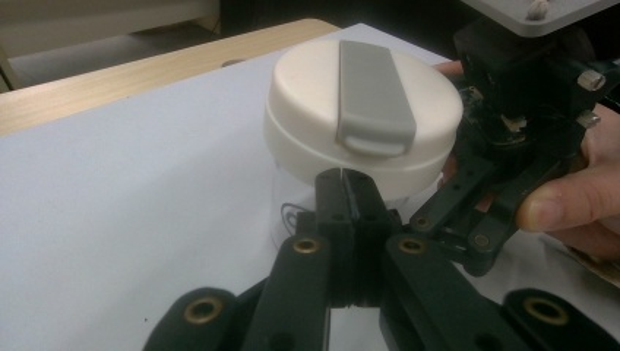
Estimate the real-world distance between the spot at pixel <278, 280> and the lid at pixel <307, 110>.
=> The lid at pixel <307, 110> lies at a distance from the spot at pixel <278, 280> of about 2.6 in.
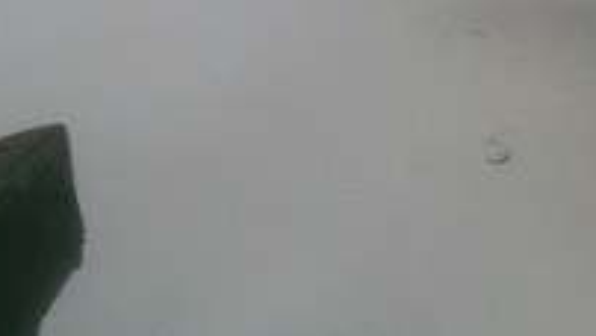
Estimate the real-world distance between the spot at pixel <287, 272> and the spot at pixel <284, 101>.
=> The spot at pixel <284, 101> lies at a distance from the spot at pixel <287, 272> of about 4.1 in.
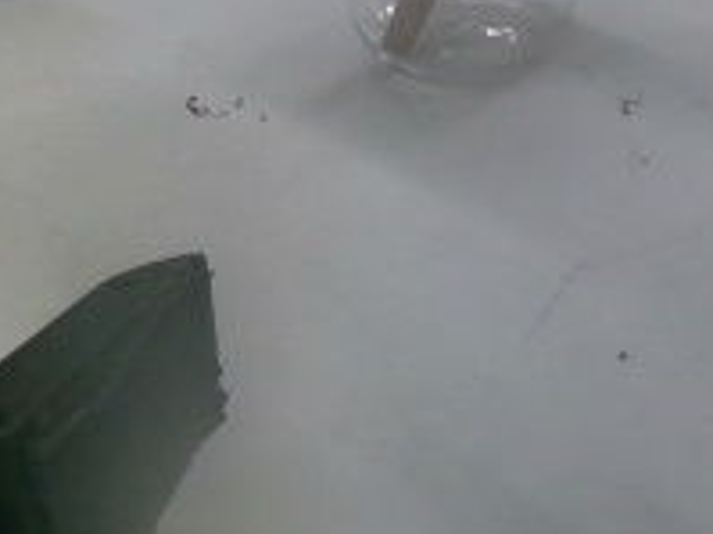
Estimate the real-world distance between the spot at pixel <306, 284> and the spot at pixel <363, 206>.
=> The spot at pixel <363, 206> lies at a distance from the spot at pixel <306, 284> of about 1.2 in.
